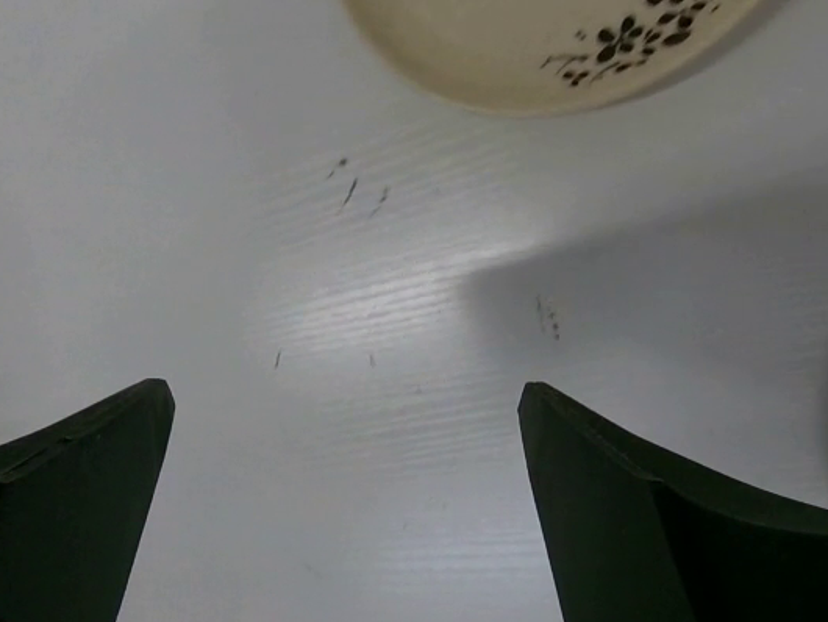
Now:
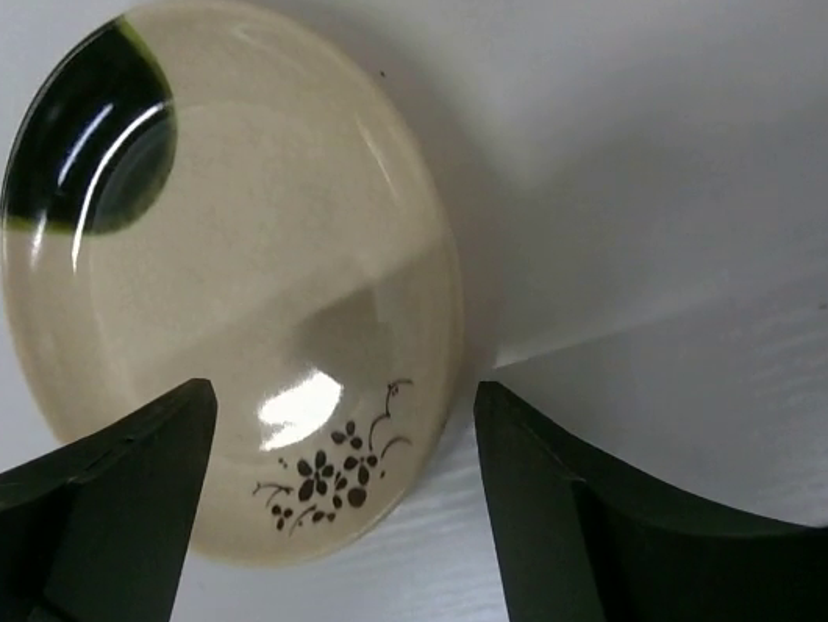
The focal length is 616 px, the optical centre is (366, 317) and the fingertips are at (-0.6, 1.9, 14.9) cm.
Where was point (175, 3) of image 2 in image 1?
out of view
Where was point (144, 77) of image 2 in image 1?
out of view
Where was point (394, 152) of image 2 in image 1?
out of view
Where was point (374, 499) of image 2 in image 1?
[701, 32]
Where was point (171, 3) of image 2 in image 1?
out of view
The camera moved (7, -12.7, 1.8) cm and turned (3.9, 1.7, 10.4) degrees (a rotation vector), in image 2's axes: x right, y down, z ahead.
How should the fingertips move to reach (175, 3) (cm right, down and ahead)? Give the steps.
In image 1: out of view, so can't triangulate
Depth by eye ≈ 15.0 cm
Right of the camera = (x − centre x) × depth ÷ focal length = (175 − 366) × 15.0 ÷ 616 = -4.7 cm
Down from the camera = (y − centre y) × depth ÷ focal length = (3 − 317) × 15.0 ÷ 616 = -7.6 cm
From the fingertips = (right, down, depth) − fingertips = (-4.7, -7.6, 15.0) − (-0.6, 1.9, 14.9) = (-4.1, -9.5, 0.1) cm
Is that point where the fingertips would close? no
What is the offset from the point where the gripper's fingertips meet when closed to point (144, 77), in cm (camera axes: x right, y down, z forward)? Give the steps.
In image 1: out of view, so can't triangulate
Depth by eye ≈ 16.3 cm
Right of the camera = (x − centre x) × depth ÷ focal length = (144 − 366) × 16.3 ÷ 616 = -5.9 cm
Down from the camera = (y − centre y) × depth ÷ focal length = (77 − 317) × 16.3 ÷ 616 = -6.4 cm
From the fingertips = (right, down, depth) − fingertips = (-5.9, -6.4, 16.3) − (-0.6, 1.9, 14.9) = (-5.3, -8.3, 1.4) cm
Is that point where the fingertips would close? no
